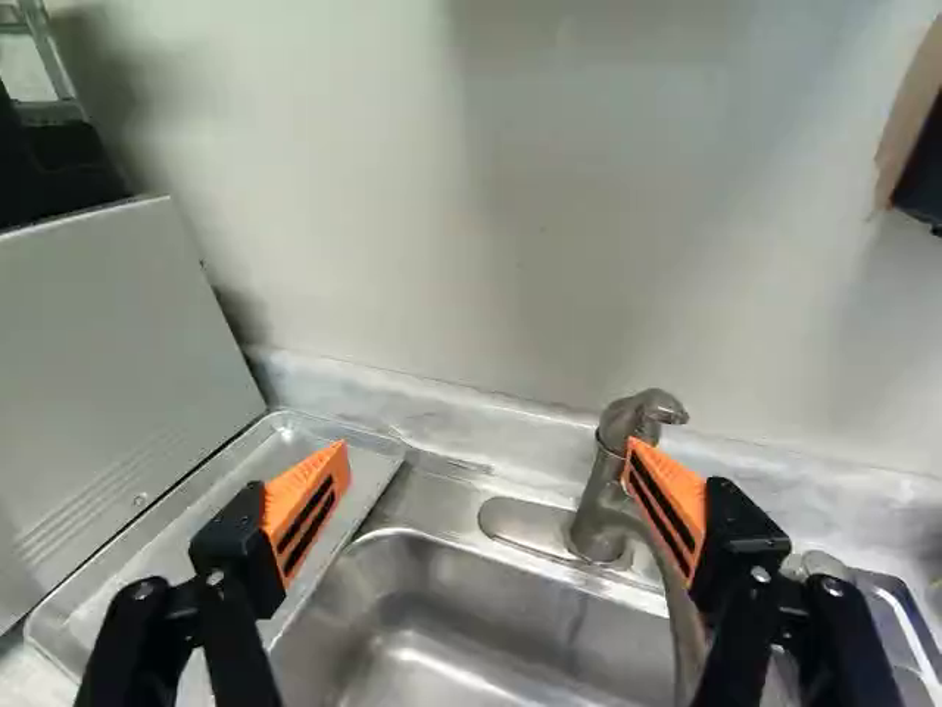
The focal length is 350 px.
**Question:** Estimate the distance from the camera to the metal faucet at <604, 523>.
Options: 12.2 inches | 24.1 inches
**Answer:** 12.2 inches

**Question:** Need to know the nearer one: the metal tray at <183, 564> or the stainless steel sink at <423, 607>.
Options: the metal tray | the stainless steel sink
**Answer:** the metal tray

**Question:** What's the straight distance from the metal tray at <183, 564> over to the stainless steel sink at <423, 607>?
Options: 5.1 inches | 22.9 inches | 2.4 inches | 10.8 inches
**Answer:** 10.8 inches

